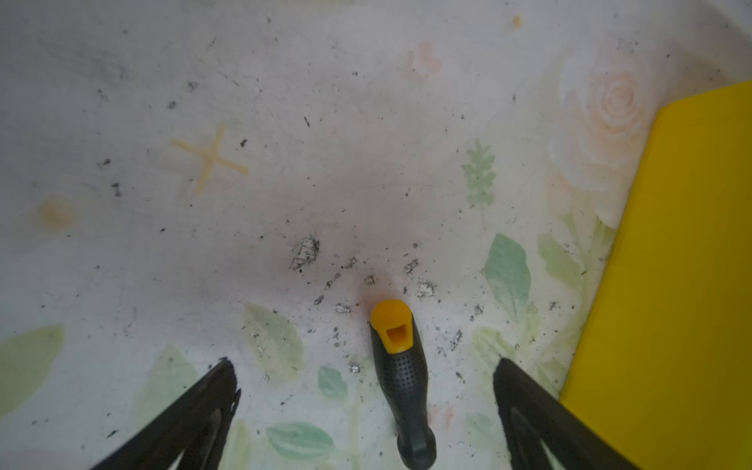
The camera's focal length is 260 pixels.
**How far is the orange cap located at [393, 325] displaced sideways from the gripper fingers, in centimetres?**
right 1.3 centimetres

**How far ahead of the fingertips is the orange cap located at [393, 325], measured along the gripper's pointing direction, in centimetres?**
3.0 centimetres

